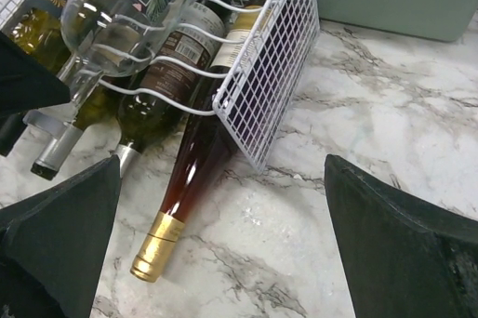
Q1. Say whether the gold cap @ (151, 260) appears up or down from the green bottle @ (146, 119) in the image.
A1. down

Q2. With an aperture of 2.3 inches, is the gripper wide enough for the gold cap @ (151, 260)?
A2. yep

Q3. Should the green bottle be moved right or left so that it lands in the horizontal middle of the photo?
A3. right

